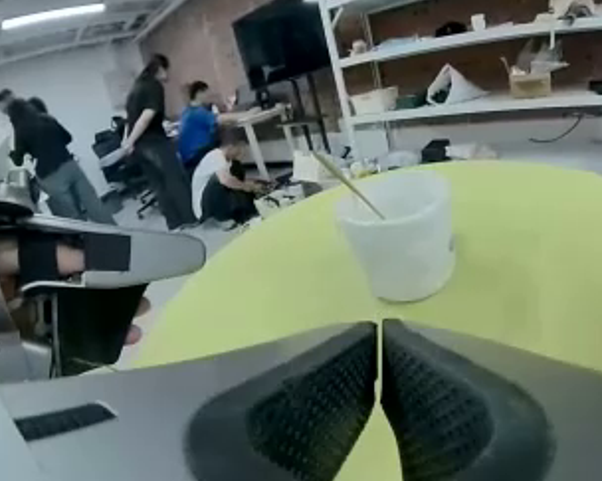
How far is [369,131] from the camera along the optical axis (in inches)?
109.89

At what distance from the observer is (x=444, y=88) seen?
1.732m

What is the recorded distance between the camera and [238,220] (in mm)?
2778

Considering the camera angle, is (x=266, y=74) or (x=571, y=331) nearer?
(x=571, y=331)

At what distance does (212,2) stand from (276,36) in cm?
178.3

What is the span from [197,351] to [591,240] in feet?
1.440

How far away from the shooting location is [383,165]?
86.14 inches

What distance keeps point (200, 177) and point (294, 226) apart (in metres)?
2.316

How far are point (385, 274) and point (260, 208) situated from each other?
2346 millimetres

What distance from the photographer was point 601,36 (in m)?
1.080

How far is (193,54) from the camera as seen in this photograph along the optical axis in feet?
13.187

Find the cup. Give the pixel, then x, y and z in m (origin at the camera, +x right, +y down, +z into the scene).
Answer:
[397,232], at (0.072, -0.005, 0.222)

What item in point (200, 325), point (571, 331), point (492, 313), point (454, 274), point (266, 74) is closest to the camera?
point (571, 331)

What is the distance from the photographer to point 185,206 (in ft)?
9.660

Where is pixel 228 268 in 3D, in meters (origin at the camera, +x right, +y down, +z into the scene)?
(-0.102, 0.040, 0.443)

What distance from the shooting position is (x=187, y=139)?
306.6cm

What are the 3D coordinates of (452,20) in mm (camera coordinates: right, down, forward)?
(1148, -1737, 1759)

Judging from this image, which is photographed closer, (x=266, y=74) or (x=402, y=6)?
(x=402, y=6)
